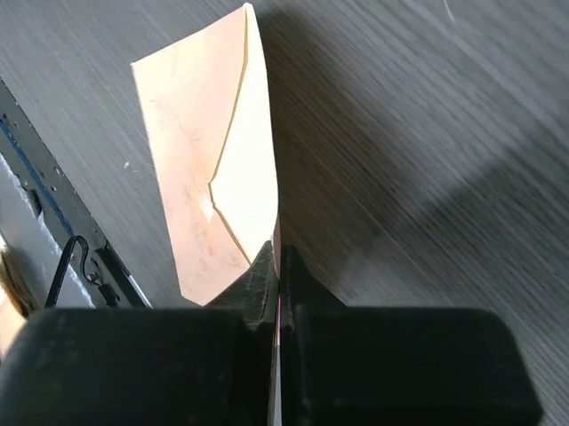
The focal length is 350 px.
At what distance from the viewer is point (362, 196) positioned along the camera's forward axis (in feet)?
0.482

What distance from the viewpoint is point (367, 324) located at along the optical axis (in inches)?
1.33

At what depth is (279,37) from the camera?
149 millimetres

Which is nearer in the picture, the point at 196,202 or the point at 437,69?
the point at 437,69

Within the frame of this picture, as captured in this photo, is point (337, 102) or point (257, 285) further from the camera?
point (337, 102)

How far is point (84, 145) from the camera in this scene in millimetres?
289

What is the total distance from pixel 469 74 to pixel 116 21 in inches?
8.15

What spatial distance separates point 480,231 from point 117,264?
30.1cm

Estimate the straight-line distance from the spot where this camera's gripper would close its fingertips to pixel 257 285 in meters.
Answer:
0.052

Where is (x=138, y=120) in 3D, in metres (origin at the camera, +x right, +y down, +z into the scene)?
(-0.098, -0.062, 0.231)

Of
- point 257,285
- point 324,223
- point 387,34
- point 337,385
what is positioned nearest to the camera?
point 337,385

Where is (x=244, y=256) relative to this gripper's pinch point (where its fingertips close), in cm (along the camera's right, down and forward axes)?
(-2.0, 0.7, 4.6)

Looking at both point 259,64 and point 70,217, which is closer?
point 259,64

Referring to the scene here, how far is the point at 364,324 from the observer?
34 millimetres

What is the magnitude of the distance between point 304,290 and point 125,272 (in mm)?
270

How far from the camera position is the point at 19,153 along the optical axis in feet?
1.273

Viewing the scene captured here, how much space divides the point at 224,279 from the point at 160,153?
88mm

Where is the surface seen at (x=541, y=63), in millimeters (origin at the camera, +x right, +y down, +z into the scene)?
(74, -43, 99)

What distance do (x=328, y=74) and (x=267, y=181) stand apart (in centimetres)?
5.5

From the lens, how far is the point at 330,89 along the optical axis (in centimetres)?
14.1

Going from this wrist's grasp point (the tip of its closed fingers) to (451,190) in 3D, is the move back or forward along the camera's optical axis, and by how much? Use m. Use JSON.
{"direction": "back", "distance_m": 0.025}

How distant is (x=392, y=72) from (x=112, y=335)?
0.124m

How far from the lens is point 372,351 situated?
0.032m

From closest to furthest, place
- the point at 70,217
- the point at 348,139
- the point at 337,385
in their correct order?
the point at 337,385, the point at 348,139, the point at 70,217

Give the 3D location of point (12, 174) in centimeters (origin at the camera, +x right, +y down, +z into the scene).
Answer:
(-33.5, -4.7, 42.3)

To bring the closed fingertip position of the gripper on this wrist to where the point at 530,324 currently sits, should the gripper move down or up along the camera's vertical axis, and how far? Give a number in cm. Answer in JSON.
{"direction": "down", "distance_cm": 2.2}

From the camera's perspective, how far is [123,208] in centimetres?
27.9
